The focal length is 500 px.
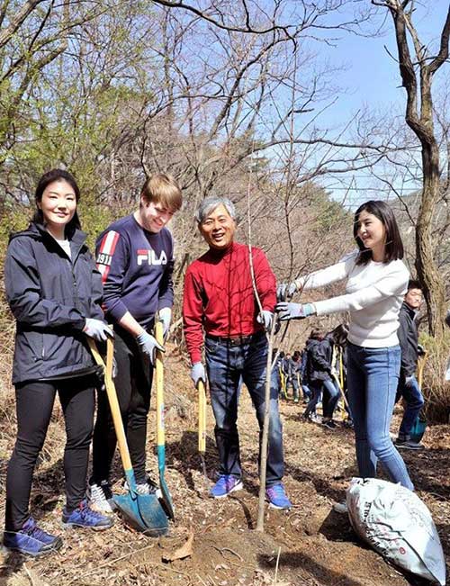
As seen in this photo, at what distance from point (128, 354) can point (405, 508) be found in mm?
1658

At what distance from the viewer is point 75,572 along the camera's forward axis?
227 centimetres

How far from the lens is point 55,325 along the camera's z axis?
2369mm

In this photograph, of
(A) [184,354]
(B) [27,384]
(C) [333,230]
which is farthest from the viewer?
(A) [184,354]

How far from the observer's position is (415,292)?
5.36 m

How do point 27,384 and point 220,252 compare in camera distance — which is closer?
point 27,384

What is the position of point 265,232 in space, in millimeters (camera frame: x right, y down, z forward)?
(820, -1235, 10289)

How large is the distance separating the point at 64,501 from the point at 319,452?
259 centimetres

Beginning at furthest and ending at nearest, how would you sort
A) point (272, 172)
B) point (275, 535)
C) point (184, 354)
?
point (184, 354)
point (272, 172)
point (275, 535)

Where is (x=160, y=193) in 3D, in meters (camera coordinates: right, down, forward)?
(-0.35, -0.54, 2.77)

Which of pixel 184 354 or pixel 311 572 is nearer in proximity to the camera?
pixel 311 572

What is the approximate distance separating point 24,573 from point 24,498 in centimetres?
32

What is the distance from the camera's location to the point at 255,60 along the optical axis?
8.52 metres

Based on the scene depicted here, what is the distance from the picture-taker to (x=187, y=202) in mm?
10828

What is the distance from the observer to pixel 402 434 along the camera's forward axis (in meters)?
5.44

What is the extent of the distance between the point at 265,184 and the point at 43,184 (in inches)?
182

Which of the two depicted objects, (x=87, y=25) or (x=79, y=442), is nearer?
(x=79, y=442)

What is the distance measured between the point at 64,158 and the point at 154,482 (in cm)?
447

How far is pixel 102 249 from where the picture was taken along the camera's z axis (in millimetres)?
2771

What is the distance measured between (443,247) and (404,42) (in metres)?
11.9

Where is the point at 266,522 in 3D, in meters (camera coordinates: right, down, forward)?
(0.25, 1.35, 2.96)

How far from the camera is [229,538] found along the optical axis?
253 centimetres

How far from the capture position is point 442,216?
18.4 m
